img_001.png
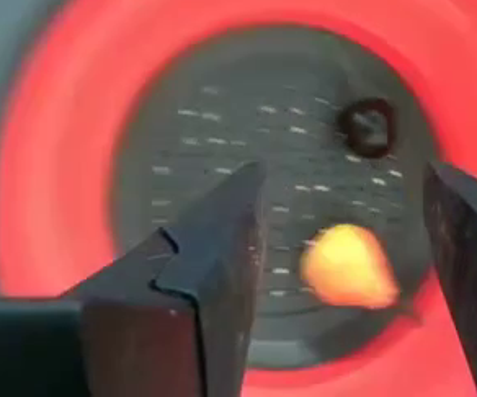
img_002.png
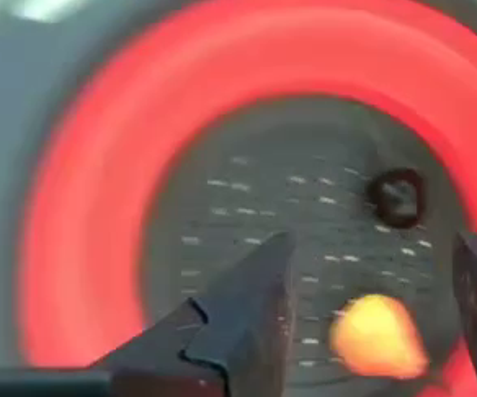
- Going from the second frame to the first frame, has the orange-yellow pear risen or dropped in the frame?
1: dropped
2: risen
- 2: risen
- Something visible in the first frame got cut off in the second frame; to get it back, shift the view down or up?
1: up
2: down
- 2: down
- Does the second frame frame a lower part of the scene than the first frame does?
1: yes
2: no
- 2: no
